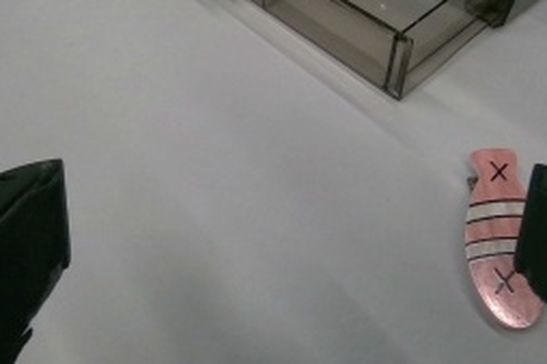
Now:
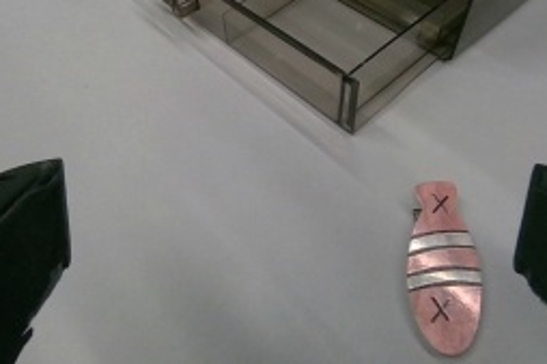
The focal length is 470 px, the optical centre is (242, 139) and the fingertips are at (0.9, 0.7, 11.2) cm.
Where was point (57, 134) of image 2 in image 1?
[84, 100]
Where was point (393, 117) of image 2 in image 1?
[442, 84]
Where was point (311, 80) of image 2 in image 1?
[353, 46]
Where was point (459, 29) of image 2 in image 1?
out of view
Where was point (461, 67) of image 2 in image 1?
[513, 35]
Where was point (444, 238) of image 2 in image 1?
[505, 207]
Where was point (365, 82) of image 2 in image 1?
[417, 43]
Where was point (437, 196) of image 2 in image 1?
[495, 163]
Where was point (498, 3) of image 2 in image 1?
out of view
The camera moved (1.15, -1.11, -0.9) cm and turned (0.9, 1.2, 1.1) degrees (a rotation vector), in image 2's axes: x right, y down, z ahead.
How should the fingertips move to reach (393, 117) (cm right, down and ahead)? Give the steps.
Same point in image 1: (442, 84)
Lens distortion: small
Without the rotation = (442, 84) rotated by (-0.9, -1.2, -1.1) degrees = (429, 88)
Disparity in x = 429 − 393 = 36 px
Pixels from centre = 429 − 242 = 187 px
Depth = (focal length × move right − pixels from centre × move ahead) ÷ disparity = (470 × 1.15 − 187 × (-0.9)) ÷ 36 = (540.5 − (-168.3)) ÷ 36 = 708.8 ÷ 36 = 19.7 cm
Right of the camera = (x − centre x) × depth ÷ focal length = (393 − 242) × 19.7 ÷ 470 = 6.3 cm
Down from the camera = (y − centre y) × depth ÷ focal length = (117 − 139) × 19.7 ÷ 470 = -0.9 cm
Offset = (right, down, depth) − fingertips = (6.3, -0.9, 19.7) − (0.9, 0.7, 11.2) = (5.4, -1.6, 8.5) cm
Would closing now pinch that exact spot? no
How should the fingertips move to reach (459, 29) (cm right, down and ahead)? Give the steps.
Same point in image 1: out of view, so can't triangulate
Depth by eye ≈ 19.7 cm
Right of the camera = (x − centre x) × depth ÷ focal length = (459 − 242) × 19.7 ÷ 470 = 9.1 cm
Down from the camera = (y − centre y) × depth ÷ focal length = (29 − 139) × 19.7 ÷ 470 = -4.6 cm
Offset = (right, down, depth) − fingertips = (9.1, -4.6, 19.7) − (0.9, 0.7, 11.2) = (8.2, -5.3, 8.5) cm
Would closing now pinch that exact spot? no
